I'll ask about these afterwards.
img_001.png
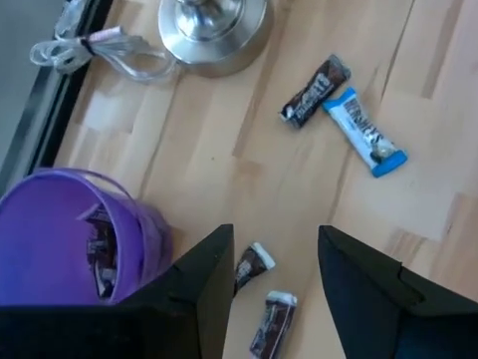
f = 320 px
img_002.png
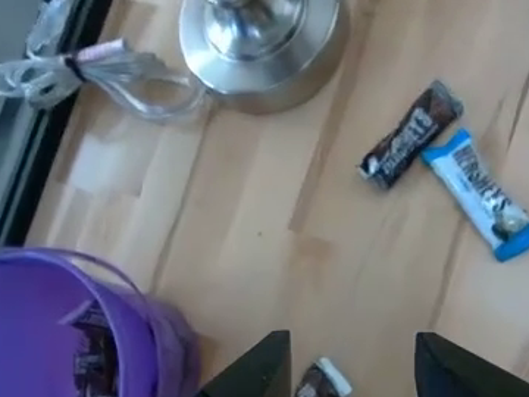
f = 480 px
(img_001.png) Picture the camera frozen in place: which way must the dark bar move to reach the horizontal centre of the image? left
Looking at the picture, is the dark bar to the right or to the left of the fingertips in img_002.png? right
